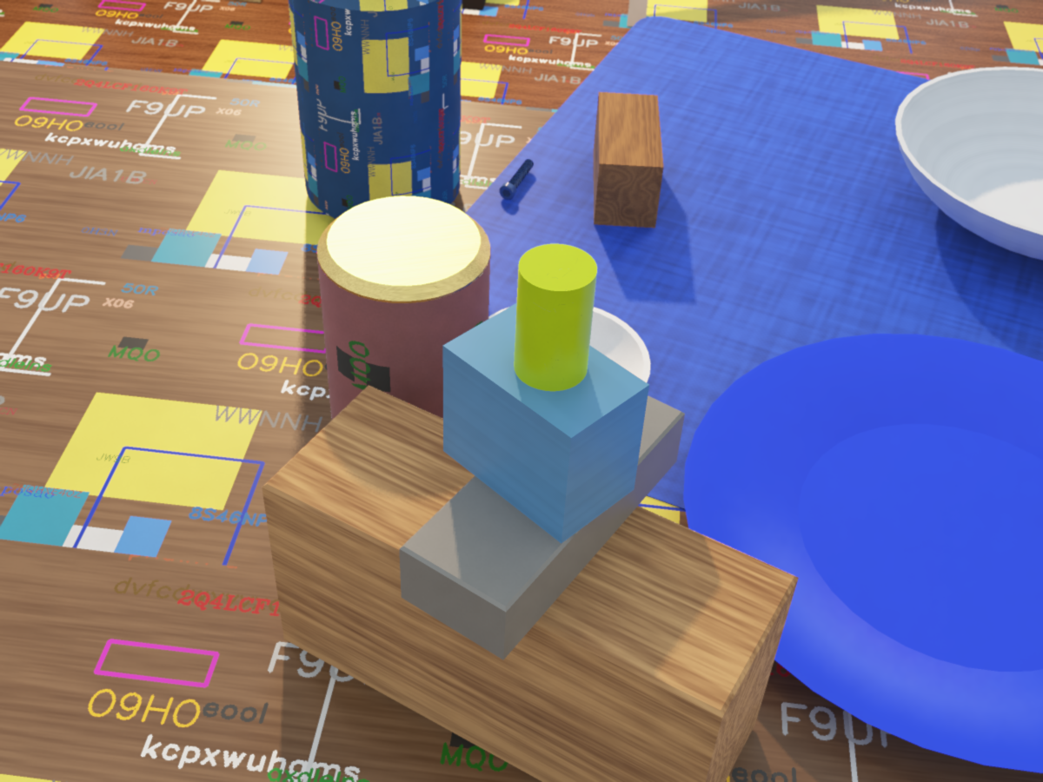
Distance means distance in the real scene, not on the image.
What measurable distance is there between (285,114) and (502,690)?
0.47m

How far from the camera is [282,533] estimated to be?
1.420ft

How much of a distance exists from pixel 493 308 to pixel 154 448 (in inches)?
7.25

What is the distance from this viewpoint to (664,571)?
1.313ft

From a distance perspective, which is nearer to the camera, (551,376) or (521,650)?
(551,376)

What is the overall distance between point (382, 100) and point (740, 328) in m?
0.21

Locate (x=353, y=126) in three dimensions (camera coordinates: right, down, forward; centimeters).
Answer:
(-8.6, -13.6, 63.7)

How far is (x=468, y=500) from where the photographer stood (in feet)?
1.26

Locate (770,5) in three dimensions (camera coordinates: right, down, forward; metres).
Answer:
(0.521, -0.807, 2.597)

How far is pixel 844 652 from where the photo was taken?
47.3 centimetres

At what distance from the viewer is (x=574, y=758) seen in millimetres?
418

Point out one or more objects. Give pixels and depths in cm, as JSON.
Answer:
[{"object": "cylinder", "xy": [554, 316], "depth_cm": 33.9}]

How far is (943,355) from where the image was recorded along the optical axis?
23.66 inches

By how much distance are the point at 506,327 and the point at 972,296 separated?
14.78 inches

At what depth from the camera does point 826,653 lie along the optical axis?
470mm

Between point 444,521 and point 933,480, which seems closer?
point 444,521

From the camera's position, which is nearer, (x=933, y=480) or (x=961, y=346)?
(x=933, y=480)

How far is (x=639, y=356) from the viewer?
23.29 inches
